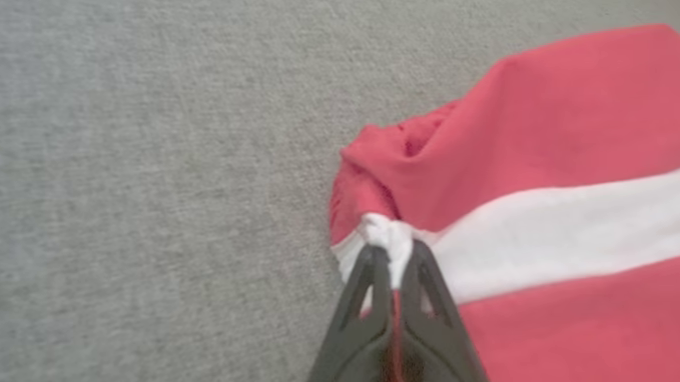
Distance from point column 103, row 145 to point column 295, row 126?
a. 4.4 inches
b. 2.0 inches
b.
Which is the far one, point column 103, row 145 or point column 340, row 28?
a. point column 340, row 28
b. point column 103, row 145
a.
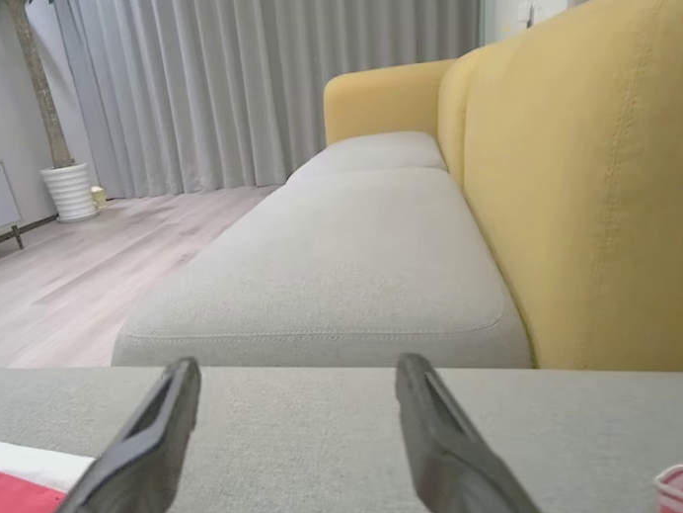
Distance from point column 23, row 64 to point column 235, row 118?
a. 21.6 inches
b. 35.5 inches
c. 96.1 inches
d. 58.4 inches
d.
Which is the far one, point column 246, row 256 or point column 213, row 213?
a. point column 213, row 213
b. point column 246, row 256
a.
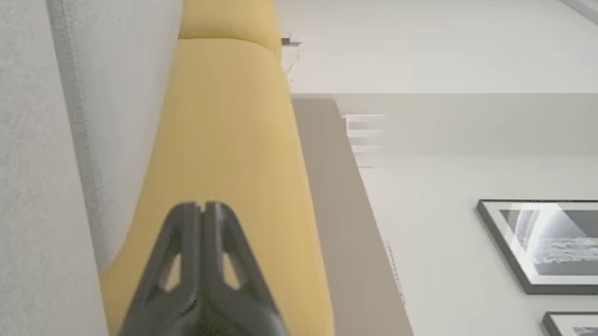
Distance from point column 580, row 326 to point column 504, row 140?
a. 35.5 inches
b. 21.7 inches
a.
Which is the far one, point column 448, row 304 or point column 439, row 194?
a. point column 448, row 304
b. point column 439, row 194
b.
